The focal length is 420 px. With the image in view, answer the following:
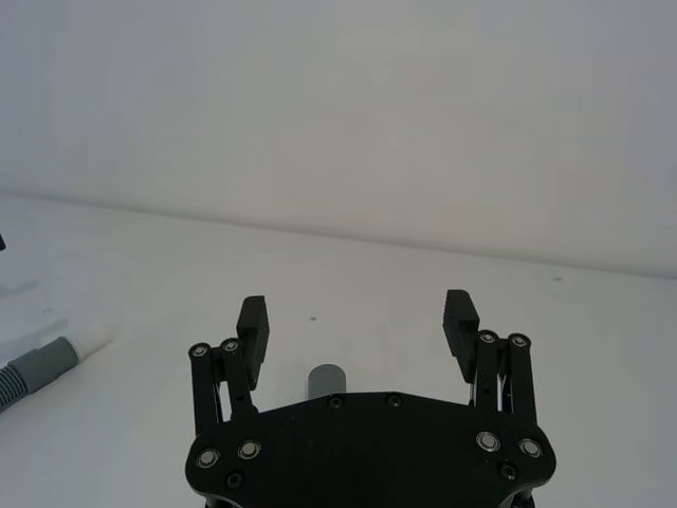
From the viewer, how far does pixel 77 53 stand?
45.3 centimetres

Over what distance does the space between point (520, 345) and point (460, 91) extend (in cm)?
29.9

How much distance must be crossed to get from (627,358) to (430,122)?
0.26 m

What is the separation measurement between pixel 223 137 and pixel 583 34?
363mm

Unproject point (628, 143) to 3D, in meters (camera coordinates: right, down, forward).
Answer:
(0.250, -0.096, 0.356)

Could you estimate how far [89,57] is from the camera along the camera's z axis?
455 mm

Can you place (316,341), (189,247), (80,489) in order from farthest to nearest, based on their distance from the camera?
1. (189,247)
2. (316,341)
3. (80,489)

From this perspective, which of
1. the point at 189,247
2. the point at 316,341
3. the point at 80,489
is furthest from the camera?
the point at 189,247

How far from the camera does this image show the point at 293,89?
423 millimetres

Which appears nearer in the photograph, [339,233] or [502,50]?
[502,50]

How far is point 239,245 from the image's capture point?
49.0 cm

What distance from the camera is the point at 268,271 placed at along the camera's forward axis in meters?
0.44

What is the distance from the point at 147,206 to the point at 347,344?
37.0 centimetres

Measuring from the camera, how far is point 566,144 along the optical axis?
0.37 metres

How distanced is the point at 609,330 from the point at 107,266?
496 millimetres

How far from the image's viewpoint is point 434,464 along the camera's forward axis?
98mm

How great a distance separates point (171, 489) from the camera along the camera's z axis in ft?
0.80

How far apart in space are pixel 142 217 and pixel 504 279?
449mm

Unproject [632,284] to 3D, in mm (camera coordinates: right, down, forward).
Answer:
(287, 30, 405)

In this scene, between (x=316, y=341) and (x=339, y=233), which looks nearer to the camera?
(x=316, y=341)

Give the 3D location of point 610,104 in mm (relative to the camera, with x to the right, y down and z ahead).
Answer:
(228, -126, 346)

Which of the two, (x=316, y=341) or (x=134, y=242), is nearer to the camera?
(x=316, y=341)

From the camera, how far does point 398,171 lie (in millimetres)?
434
